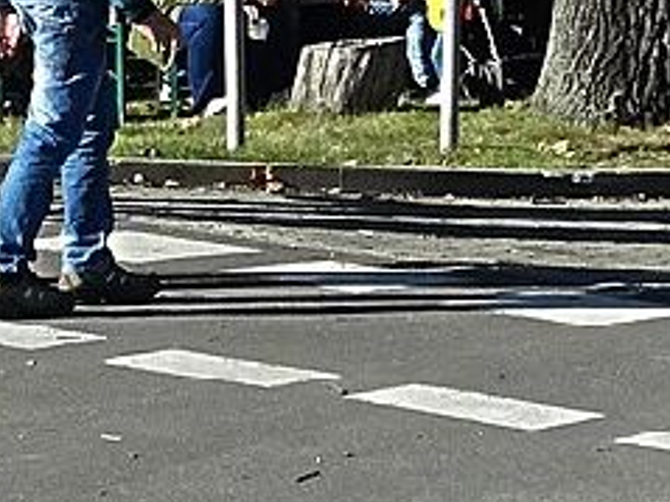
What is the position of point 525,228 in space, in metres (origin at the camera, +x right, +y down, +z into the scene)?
(0.52, -0.06, 12.71)

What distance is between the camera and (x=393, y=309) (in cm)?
1043

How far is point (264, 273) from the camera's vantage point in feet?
36.7

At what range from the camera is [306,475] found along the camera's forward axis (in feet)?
26.3

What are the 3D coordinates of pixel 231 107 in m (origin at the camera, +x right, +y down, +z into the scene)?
(-0.33, -0.45, 14.89)

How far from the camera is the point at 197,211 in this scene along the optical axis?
13.0 metres

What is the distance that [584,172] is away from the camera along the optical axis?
45.8 ft

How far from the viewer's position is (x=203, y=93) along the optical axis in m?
17.5

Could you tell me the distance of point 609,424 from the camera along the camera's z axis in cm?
860

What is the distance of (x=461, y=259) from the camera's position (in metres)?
11.7

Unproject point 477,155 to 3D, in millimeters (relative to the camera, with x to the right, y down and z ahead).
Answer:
(444, -295, 14555)

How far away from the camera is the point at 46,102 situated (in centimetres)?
1027
